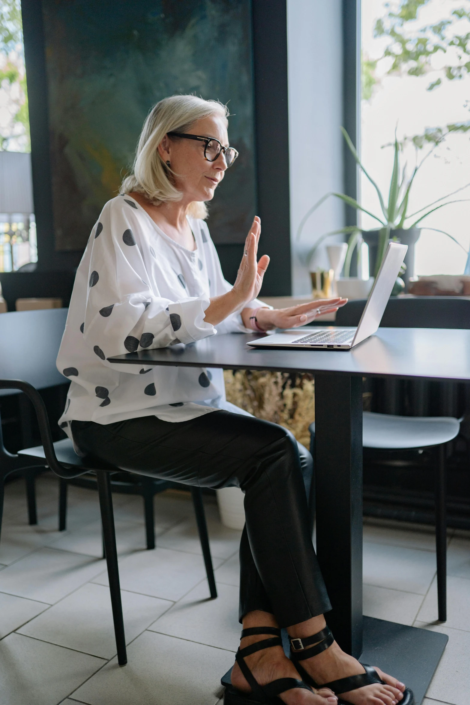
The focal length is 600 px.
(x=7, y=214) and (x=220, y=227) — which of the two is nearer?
(x=220, y=227)

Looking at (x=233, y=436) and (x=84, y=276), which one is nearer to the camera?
(x=233, y=436)

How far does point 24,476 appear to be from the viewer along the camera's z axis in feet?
8.18

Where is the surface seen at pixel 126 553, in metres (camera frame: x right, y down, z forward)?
(-0.38, 0.70, 2.10)

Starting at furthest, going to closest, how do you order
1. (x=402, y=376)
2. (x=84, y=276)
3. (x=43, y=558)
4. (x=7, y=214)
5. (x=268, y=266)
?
(x=7, y=214) → (x=268, y=266) → (x=43, y=558) → (x=84, y=276) → (x=402, y=376)

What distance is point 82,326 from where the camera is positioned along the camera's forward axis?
4.90 feet

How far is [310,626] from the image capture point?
1.20 meters

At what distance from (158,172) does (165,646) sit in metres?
1.22

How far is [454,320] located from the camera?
1.90 m

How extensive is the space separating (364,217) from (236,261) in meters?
0.72

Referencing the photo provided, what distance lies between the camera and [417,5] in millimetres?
2598

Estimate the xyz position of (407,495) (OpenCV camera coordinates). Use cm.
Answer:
(67, 55, 234)

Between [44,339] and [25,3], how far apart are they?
206 cm

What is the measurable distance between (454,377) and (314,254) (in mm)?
1820

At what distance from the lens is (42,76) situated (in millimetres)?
2986

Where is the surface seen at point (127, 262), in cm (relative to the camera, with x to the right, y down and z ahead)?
(-24, -20, 134)

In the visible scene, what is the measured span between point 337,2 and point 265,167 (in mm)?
927

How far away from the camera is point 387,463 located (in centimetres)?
178

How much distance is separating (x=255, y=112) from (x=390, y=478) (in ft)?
5.15

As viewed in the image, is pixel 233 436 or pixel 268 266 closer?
pixel 233 436

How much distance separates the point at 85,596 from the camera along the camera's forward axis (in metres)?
1.83

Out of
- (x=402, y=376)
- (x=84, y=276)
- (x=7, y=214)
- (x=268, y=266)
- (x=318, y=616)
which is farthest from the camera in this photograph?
(x=7, y=214)

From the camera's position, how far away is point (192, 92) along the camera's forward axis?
254 centimetres
